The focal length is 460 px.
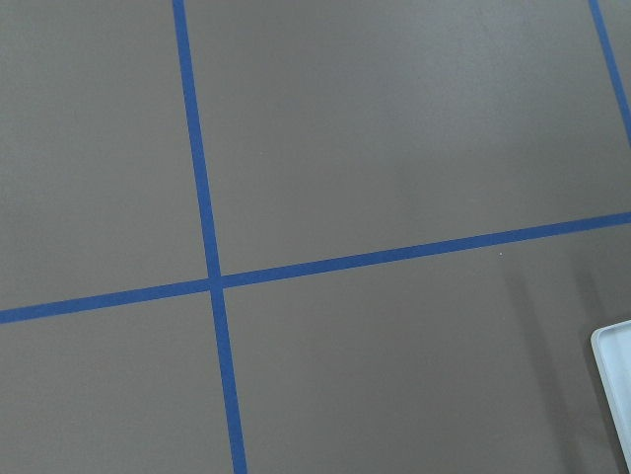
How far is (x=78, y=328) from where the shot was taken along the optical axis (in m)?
0.355

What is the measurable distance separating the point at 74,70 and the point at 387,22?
0.281m

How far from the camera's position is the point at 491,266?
15.64 inches

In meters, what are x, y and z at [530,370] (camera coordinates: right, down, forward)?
(0.181, 0.110, 0.385)

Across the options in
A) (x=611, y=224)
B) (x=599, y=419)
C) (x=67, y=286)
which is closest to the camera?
(x=67, y=286)

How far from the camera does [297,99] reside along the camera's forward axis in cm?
40.5

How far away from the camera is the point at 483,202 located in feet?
1.333

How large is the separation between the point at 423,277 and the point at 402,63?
0.645 feet

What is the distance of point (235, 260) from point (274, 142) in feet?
0.351

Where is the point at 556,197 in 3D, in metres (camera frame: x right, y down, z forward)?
(0.217, -0.039, 0.414)

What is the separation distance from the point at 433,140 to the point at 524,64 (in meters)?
0.122

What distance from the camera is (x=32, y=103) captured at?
38.1 centimetres

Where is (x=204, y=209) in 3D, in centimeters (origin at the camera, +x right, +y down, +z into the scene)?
(-9.2, -2.5, 38.0)

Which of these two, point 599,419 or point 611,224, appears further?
point 611,224

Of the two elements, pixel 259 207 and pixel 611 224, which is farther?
pixel 611 224

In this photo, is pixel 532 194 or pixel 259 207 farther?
pixel 532 194

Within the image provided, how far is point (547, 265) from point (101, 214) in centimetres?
38.1

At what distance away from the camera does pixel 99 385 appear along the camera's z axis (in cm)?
35.0

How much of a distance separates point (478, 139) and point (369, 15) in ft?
0.503

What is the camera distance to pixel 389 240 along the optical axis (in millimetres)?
392

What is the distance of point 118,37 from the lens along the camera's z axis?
15.67 inches

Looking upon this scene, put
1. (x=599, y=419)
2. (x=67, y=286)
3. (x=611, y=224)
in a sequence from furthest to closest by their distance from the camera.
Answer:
1. (x=611, y=224)
2. (x=599, y=419)
3. (x=67, y=286)

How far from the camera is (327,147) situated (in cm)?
40.0
